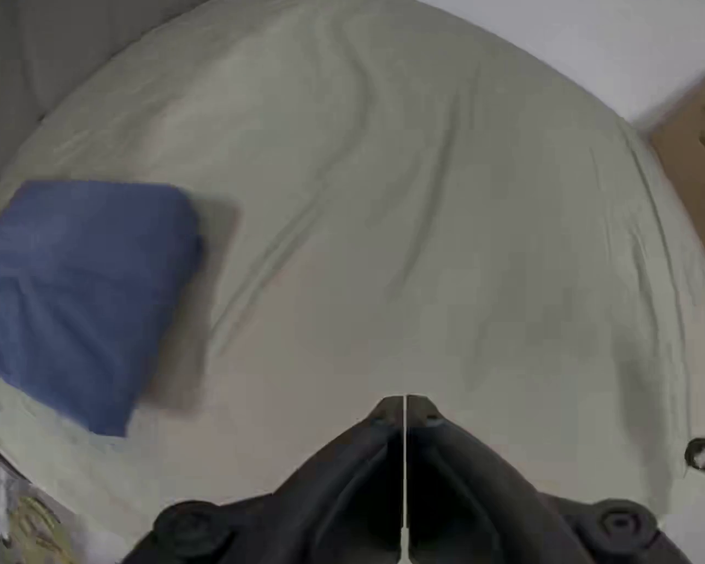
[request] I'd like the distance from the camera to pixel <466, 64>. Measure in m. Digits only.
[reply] 0.488
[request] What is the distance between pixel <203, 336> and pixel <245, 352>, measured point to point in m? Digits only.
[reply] 0.033
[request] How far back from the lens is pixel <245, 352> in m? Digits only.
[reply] 0.207
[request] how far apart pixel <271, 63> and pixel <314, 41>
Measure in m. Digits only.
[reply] 0.108
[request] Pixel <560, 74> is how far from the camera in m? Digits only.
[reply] 0.710
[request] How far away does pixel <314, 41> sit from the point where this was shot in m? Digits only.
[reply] 0.400
